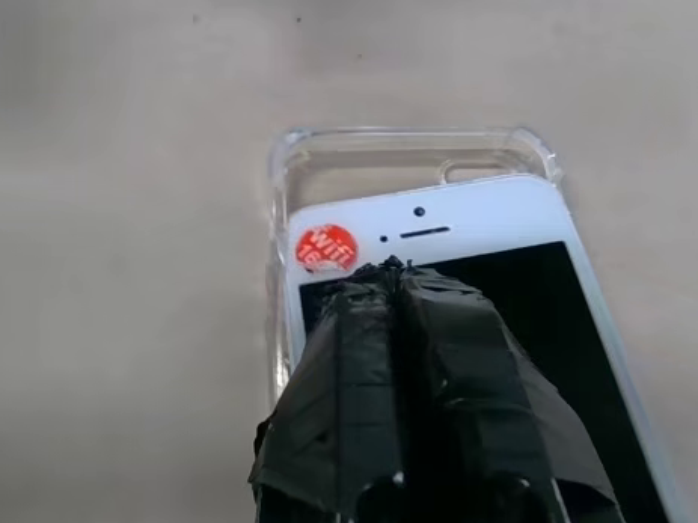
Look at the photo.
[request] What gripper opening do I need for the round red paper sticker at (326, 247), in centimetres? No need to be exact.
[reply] 1 centimetre.
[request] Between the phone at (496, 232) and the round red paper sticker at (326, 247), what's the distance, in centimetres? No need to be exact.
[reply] 3 centimetres.
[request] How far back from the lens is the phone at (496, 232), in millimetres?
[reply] 117 millimetres.
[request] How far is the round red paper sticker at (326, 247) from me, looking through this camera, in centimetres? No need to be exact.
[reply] 11 centimetres.
